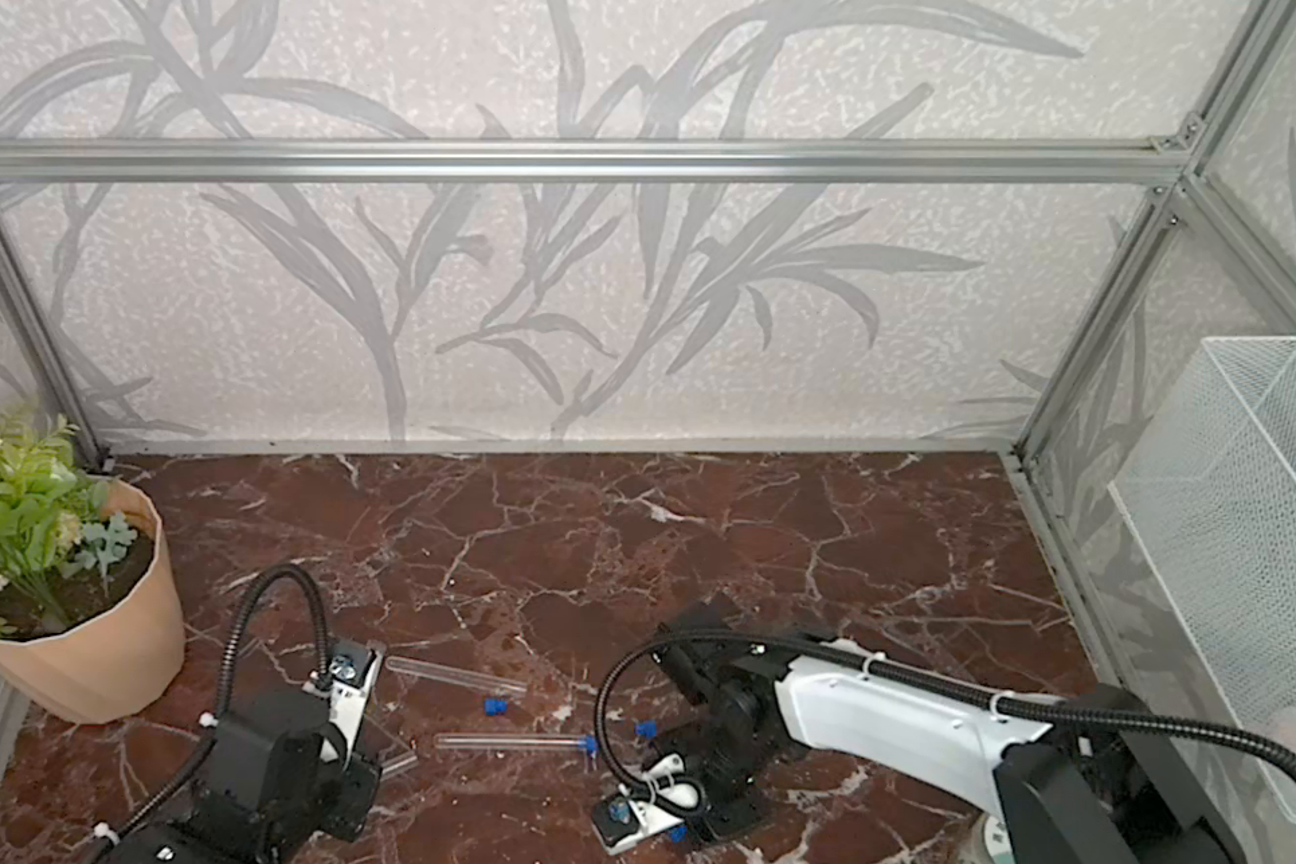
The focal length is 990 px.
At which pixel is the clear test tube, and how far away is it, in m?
(470, 742), 0.972 m
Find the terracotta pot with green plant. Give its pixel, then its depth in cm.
(61, 583), 95.3 cm
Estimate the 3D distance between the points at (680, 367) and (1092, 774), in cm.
74.3
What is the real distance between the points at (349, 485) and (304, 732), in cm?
61.7
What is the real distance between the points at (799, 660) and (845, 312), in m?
0.600
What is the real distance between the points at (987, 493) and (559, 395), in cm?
53.4
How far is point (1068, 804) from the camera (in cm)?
48.1
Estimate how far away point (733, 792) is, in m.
0.791
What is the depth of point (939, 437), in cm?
127.6
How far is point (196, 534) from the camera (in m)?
1.152
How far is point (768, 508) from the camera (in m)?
1.180
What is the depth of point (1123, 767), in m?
0.526
